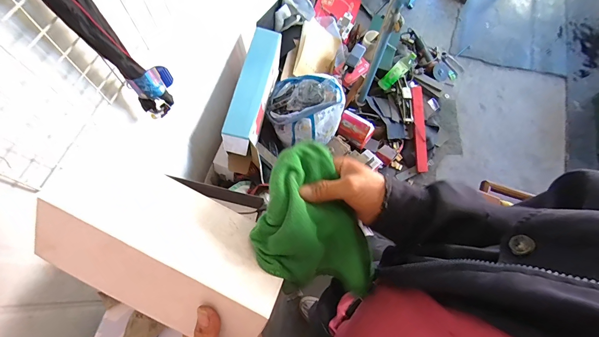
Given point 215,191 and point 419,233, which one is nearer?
point 419,233

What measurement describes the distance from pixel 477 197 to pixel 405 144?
1226 mm

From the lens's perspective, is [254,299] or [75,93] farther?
[75,93]

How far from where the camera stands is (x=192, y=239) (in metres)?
0.329

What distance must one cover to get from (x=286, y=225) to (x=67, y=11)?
0.414 m

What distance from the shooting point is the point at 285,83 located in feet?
3.948

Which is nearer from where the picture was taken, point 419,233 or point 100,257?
point 100,257

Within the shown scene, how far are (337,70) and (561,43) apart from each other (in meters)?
1.113

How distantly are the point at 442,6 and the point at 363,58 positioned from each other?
688 millimetres

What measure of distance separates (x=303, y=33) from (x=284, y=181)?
117.9 centimetres

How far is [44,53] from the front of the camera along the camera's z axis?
0.468 m

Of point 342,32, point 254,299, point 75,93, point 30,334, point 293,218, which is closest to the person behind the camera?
point 254,299

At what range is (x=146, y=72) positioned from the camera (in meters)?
0.576

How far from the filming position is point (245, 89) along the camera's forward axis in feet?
3.295

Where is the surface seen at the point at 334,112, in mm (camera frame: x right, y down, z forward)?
(126, -202, 1098)

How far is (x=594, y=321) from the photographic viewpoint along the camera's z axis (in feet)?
0.498

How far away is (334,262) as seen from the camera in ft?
1.194

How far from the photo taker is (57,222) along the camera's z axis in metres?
0.289

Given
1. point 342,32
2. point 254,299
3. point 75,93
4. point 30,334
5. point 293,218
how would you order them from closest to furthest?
point 254,299, point 293,218, point 75,93, point 30,334, point 342,32

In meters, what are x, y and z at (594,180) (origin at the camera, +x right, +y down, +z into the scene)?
(0.292, 0.012, 0.301)

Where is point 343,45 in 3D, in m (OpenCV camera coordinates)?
(0.222, -0.619, 1.525)

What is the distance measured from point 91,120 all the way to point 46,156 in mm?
106

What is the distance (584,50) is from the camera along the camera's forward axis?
1.431 meters
